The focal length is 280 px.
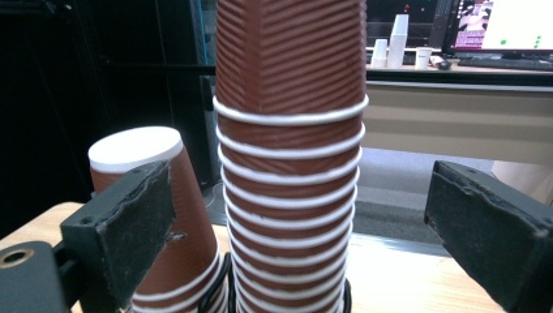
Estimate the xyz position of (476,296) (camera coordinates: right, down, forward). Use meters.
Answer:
(0.258, 0.181, 0.361)

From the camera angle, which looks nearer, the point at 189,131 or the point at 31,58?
the point at 31,58

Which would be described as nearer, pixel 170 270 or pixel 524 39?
pixel 170 270

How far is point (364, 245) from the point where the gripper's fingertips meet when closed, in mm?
388

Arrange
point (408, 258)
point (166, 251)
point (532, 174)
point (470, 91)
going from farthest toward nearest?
point (532, 174) > point (470, 91) > point (408, 258) > point (166, 251)

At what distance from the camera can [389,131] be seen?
1469 mm

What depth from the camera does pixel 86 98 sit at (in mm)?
1291

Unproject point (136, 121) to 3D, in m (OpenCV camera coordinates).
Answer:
(-0.673, -0.165, 1.364)

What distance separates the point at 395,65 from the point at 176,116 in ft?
3.608

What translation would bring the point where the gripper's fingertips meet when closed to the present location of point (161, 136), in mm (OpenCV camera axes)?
(-94, -21, 97)

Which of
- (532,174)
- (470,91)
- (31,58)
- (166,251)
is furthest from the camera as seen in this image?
(532,174)

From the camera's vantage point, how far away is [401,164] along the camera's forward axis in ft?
6.541

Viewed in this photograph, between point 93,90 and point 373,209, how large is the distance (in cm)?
160.0

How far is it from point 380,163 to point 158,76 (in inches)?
60.14

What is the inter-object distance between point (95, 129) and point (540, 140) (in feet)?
6.878

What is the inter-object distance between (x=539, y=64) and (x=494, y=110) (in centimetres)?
36.6

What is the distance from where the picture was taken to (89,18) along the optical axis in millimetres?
1172

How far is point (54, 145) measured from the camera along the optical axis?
121.3cm

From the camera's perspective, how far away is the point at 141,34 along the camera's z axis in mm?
1173

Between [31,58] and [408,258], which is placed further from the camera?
[31,58]

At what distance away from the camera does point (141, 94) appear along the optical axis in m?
1.287

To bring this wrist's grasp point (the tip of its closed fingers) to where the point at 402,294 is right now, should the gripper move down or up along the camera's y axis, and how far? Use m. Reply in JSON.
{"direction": "down", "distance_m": 0.173}

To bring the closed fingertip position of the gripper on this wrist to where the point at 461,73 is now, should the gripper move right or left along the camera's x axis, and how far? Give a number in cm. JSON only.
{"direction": "right", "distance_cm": 61.7}

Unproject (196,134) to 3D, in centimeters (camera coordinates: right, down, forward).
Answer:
(-41.1, -11.0, 146.6)

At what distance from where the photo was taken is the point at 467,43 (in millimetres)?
1549

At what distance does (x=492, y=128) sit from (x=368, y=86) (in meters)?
0.613

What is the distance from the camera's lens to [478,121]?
1.341 metres
